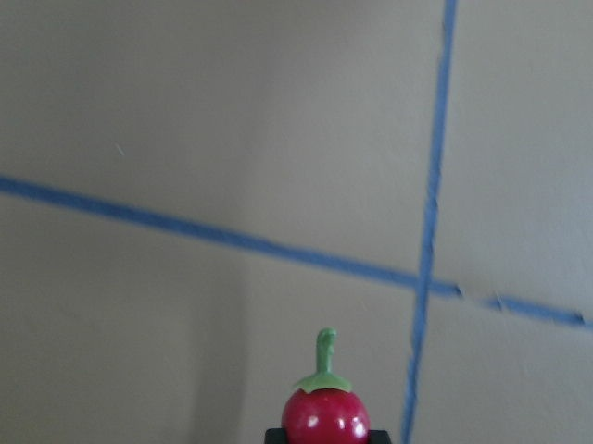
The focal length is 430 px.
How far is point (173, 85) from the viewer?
0.953 feet

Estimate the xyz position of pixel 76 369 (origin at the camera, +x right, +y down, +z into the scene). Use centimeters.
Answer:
(-12.8, 8.4, 24.9)

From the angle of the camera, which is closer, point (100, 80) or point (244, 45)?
point (100, 80)

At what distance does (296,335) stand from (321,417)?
125 millimetres

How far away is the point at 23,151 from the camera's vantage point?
0.265 metres

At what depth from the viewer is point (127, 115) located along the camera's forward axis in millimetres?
281

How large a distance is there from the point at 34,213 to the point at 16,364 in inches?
3.47

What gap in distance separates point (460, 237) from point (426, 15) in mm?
178

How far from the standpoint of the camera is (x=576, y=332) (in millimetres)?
313

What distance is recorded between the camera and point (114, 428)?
247 mm

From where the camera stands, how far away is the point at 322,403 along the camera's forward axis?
15.4 cm

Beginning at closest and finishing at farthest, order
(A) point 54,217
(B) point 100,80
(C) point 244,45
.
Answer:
(A) point 54,217 < (B) point 100,80 < (C) point 244,45

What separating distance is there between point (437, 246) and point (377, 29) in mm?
171

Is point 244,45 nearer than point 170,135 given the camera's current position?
No

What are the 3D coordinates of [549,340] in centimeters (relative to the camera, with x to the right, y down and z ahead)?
(18.1, 8.4, 30.8)

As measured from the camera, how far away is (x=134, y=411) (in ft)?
0.822

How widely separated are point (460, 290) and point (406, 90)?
0.500 ft

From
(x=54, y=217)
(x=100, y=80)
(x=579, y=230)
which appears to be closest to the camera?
(x=54, y=217)

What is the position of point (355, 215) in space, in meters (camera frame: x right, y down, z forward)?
(0.040, -0.006, 0.298)

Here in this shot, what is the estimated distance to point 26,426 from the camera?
0.239 metres

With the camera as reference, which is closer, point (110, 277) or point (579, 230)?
point (110, 277)

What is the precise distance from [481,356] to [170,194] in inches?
9.30

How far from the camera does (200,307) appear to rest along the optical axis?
0.268 m
